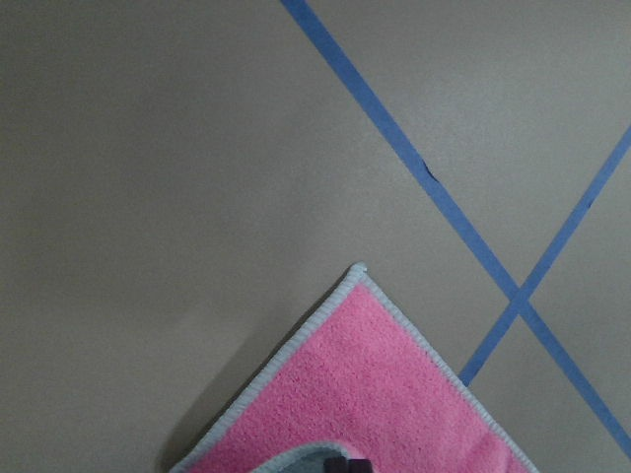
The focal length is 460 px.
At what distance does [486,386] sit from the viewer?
0.853 feet

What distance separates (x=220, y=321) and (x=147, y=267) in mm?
38

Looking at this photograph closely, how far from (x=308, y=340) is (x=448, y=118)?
0.446 ft

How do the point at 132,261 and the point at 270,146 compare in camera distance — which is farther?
the point at 270,146

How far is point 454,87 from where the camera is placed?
24.2cm

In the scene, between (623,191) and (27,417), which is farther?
(623,191)

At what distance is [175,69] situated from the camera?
0.609ft

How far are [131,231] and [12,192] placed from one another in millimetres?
43

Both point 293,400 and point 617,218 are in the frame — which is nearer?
point 293,400

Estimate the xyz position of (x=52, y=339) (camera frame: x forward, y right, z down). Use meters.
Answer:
(0.172, -0.099, 0.038)

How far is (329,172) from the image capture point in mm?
215

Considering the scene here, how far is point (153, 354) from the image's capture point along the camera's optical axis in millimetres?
187

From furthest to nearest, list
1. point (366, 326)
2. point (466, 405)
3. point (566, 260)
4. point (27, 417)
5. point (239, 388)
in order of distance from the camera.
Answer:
point (566, 260) → point (466, 405) → point (366, 326) → point (239, 388) → point (27, 417)

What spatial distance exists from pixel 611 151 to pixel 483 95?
11.2 centimetres

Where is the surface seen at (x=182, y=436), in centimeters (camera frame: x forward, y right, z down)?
(19.3, -5.6, 8.3)

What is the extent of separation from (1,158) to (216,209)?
7.9 centimetres

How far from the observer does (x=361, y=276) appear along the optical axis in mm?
224

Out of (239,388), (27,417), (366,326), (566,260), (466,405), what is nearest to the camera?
(27,417)

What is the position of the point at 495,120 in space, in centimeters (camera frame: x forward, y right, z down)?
(25.5, 10.0, -6.6)

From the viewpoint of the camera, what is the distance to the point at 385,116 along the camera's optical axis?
8.90 inches

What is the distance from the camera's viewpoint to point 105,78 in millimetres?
176

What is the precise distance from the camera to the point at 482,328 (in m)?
0.257

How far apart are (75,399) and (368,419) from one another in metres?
0.132
